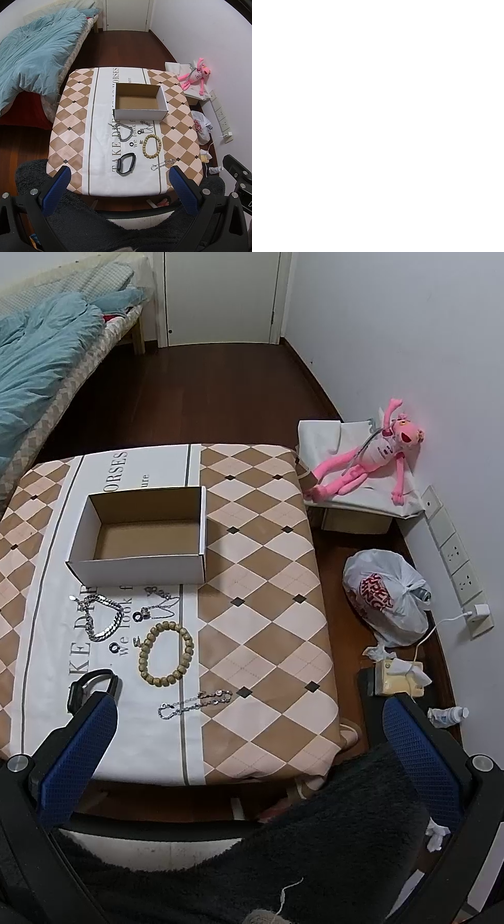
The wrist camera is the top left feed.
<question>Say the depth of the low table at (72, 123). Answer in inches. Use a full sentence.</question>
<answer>Looking through the camera, the low table at (72, 123) is about 15.9 in away.</answer>
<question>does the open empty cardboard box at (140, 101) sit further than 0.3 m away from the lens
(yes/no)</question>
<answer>Yes.</answer>
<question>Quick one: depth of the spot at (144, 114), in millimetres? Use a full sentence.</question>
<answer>The spot at (144, 114) sits 390 mm from the camera.</answer>
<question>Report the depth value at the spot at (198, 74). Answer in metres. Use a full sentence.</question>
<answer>The range from the camera to the spot at (198, 74) is 0.812 m.</answer>
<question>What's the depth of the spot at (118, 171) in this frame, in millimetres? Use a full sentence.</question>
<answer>The spot at (118, 171) lies at roughly 345 mm from the camera.</answer>
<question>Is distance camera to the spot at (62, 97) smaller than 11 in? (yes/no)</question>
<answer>No.</answer>
